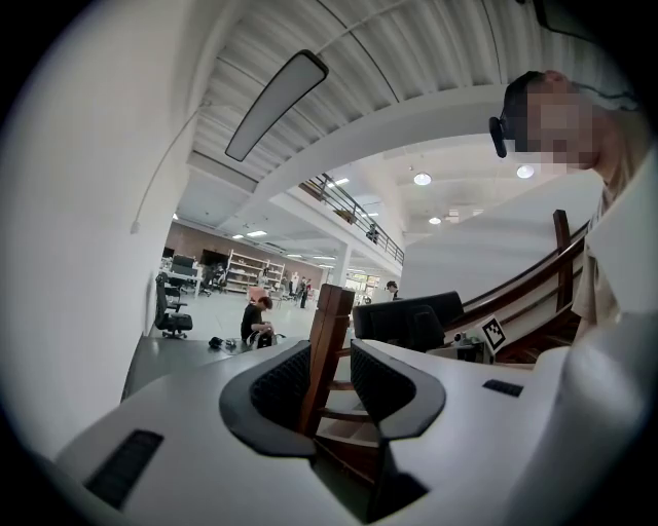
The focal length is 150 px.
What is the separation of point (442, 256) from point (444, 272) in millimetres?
215

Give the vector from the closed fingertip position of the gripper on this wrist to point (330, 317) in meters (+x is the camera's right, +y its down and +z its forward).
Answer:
(-0.002, 0.242, 0.719)

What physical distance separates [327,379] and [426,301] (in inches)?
32.92

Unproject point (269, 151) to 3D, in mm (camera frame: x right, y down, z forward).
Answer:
(-696, -1326, 1519)

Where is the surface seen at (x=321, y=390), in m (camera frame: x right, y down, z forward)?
(-0.049, 0.763, 0.783)

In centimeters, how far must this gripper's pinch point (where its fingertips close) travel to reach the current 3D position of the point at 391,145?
129.5

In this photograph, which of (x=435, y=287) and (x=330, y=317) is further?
(x=435, y=287)

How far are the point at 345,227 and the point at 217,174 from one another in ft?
9.278

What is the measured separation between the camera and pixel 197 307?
11.595 ft

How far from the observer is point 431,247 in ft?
6.094

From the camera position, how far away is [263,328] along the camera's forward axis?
6.810 feet

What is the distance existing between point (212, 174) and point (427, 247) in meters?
3.205

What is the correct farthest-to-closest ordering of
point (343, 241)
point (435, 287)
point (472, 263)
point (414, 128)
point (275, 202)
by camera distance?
1. point (343, 241)
2. point (275, 202)
3. point (435, 287)
4. point (472, 263)
5. point (414, 128)

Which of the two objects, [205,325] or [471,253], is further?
[205,325]

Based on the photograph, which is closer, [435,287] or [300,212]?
[435,287]

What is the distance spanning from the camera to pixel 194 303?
374.9 cm

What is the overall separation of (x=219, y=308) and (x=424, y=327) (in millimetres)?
5384

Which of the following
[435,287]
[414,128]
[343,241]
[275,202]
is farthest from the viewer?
[343,241]

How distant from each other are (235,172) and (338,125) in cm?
177.0

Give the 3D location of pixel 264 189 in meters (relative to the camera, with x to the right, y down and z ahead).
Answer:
(-0.955, -1.112, 2.071)

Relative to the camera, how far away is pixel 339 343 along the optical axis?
2.780ft

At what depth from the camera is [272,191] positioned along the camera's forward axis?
2024 millimetres

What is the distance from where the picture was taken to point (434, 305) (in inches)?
10.84

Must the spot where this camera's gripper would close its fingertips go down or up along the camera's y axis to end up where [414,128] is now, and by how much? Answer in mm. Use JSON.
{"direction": "up", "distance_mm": 933}

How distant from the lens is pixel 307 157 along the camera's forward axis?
4.633ft

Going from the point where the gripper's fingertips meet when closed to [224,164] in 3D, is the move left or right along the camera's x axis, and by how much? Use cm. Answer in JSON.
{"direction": "left", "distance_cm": 156.2}

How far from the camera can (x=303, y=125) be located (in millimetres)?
1137
